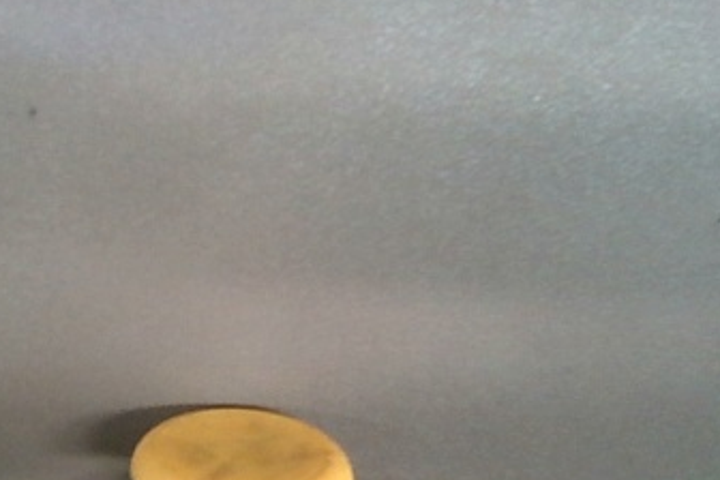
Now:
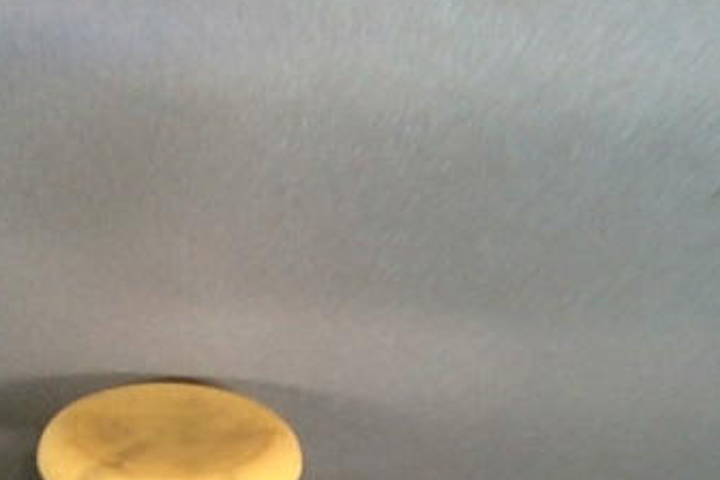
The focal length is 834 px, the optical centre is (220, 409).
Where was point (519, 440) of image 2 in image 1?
[535, 433]
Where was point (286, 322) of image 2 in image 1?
[325, 327]
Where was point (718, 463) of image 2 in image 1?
[717, 455]
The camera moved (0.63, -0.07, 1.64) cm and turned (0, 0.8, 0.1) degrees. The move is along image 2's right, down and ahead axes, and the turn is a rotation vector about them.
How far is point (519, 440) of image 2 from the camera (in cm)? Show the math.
Same point in image 1: (535, 433)
Lens distortion: small
Corrected for the turn = (535, 433) rotated by (0, -0.8, -0.1) degrees = (522, 432)
Disparity in y = 432 - 440 = -8 px, too small to triangulate
Depth ≈ 14.6 cm
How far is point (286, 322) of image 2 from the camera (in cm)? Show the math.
Same point in image 1: (325, 327)
Lens distortion: small
Corrected for the turn = (325, 327) rotated by (0, -0.8, -0.1) degrees = (313, 327)
Disparity in x = 313 - 286 = 27 px
Pixels from centre = 313 - 220 = 93 px
Depth = (focal length × move right - pixels from centre × move ahead) / disparity = (834 × 0.63 - 93 × 1.64) / 27 = (525.42 - 152.52) / 27 = 372.9 / 27 = 13.8 cm
